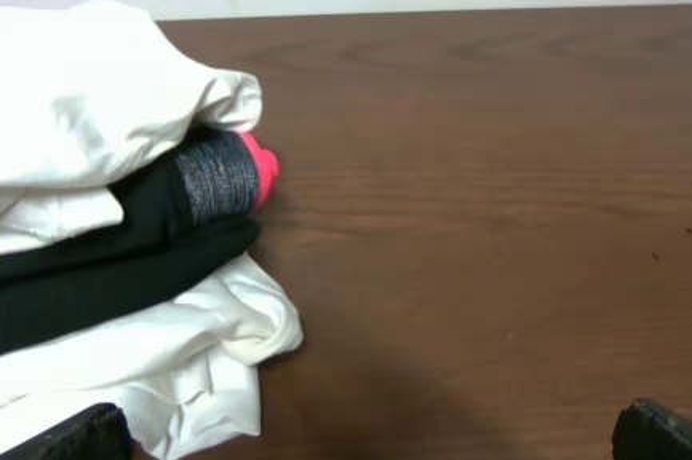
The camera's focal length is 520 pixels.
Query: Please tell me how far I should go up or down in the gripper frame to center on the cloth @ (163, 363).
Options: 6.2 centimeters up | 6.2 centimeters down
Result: 6.2 centimeters down
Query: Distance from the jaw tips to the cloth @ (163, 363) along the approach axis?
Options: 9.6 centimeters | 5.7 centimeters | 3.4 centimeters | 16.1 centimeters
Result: 9.6 centimeters
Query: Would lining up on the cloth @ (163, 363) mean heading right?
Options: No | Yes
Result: No
